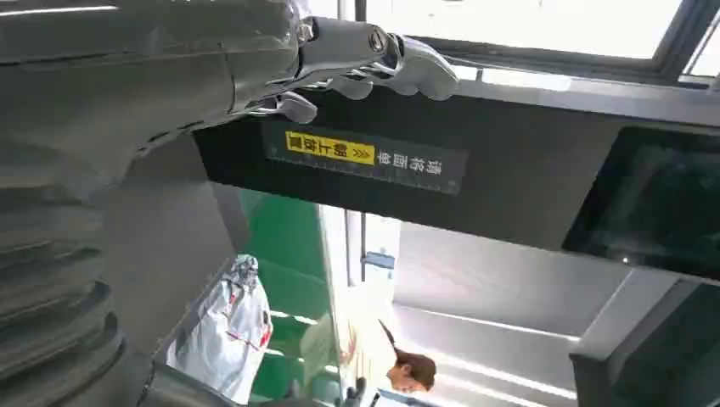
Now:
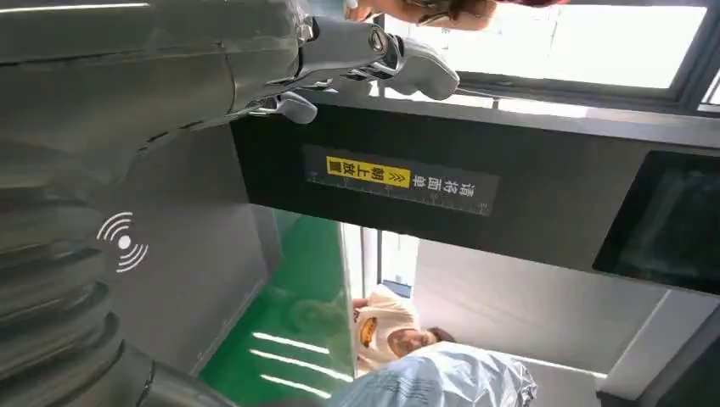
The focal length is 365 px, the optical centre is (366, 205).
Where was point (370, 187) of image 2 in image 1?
[333, 164]
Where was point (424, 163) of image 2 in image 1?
[390, 139]
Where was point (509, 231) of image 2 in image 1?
[478, 210]
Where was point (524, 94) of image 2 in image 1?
[510, 63]
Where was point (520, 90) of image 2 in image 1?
[506, 59]
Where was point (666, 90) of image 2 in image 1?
[650, 60]
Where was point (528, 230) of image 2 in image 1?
[498, 209]
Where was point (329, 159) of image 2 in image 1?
[288, 135]
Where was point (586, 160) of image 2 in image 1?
[558, 136]
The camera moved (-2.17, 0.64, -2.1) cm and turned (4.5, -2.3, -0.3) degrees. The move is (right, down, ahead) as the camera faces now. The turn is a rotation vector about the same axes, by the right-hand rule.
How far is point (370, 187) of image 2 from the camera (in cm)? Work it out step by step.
Match in image 1: (333, 164)
Lens distortion: small
Without the rotation = (333, 164) rotated by (-4.5, 2.3, 0.3) degrees = (348, 193)
Disparity in x = 348 − 370 = -22 px
Pixels from centre = 348 − 366 = -18 px
Depth = (focal length × move right − pixels from centre × move ahead) / disparity = (365 × (-2.17) − (-18) × (-2.1)) / (-22) = (-792.05 − 37.8) / (-22) = -829.85 / (-22) = 37.7 cm
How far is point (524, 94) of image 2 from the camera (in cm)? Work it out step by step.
Match in image 1: (510, 63)
Lens distortion: small
Without the rotation = (510, 63) rotated by (-4.5, 2.3, 0.3) degrees = (524, 94)
Disparity in x = 524 − 524 = 0 px, too small to triangulate
Estimated depth ≈ 230.0 cm
